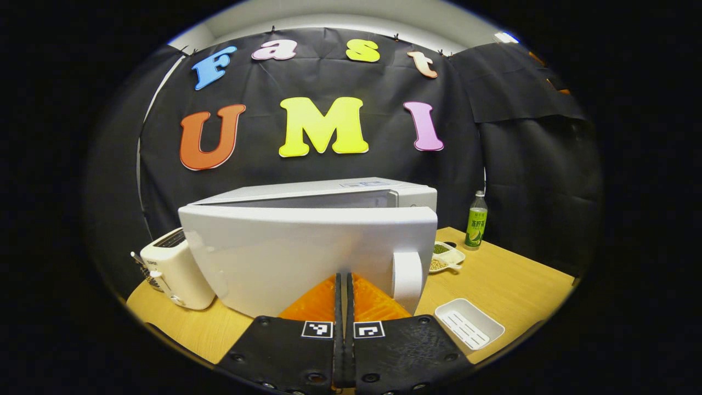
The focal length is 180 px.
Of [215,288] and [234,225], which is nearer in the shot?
[234,225]

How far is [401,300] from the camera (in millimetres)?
117

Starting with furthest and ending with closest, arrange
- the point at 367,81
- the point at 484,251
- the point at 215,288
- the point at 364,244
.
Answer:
the point at 367,81
the point at 484,251
the point at 215,288
the point at 364,244

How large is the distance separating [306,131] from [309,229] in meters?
0.575

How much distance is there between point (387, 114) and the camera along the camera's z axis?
667mm

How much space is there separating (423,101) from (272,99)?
0.699m

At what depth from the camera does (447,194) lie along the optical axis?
0.750m

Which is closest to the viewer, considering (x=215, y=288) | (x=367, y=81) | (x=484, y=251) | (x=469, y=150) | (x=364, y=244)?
(x=364, y=244)

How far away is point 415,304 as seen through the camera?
4.71 inches

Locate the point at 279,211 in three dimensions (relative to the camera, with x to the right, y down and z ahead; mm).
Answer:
(-61, 11, 144)

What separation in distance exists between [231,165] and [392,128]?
659mm

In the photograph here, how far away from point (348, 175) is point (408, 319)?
61.7 cm

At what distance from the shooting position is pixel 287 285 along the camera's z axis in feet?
0.505

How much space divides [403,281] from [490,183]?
0.918 m

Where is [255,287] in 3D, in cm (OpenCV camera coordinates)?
(-11.0, 11.6, 16.1)

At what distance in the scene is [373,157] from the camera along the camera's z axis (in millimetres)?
671

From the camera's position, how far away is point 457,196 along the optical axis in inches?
29.93

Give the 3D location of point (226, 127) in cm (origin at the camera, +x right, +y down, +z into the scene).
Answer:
(-46.3, -31.6, 48.7)

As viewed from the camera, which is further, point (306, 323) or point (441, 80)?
point (441, 80)

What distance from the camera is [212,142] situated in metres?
0.476

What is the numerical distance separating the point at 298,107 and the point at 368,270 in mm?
677

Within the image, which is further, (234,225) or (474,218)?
(474,218)

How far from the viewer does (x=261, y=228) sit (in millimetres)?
137
